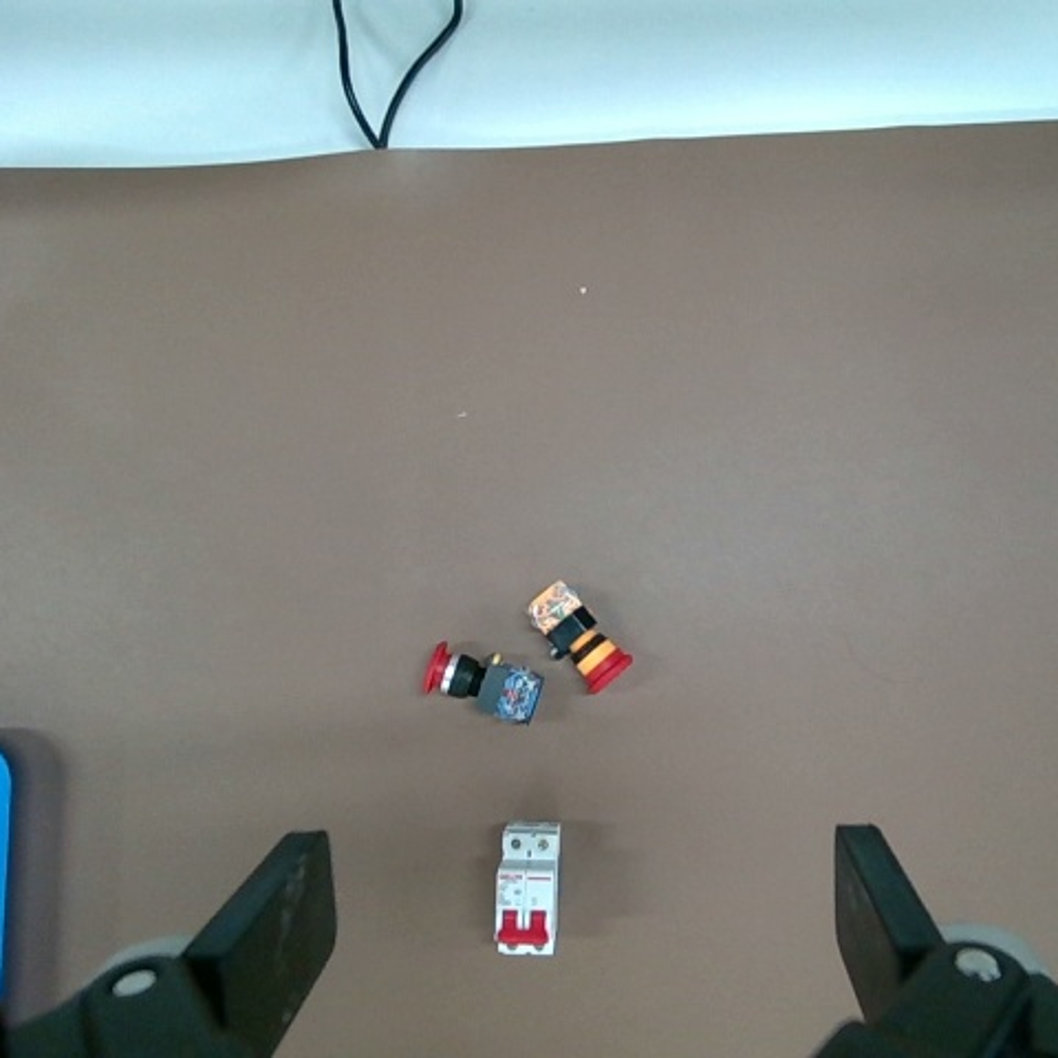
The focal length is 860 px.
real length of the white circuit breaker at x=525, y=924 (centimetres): 7.7
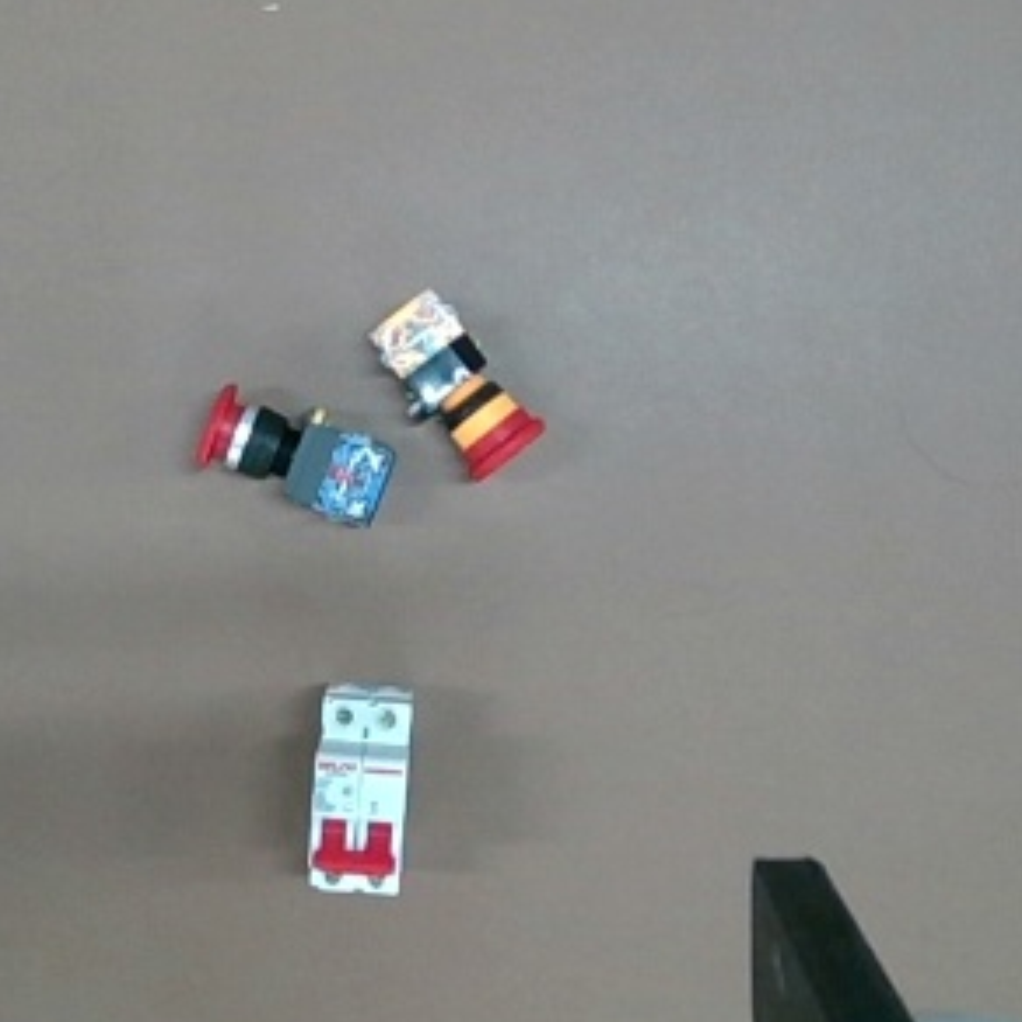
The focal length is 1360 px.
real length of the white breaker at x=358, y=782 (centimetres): 7.6
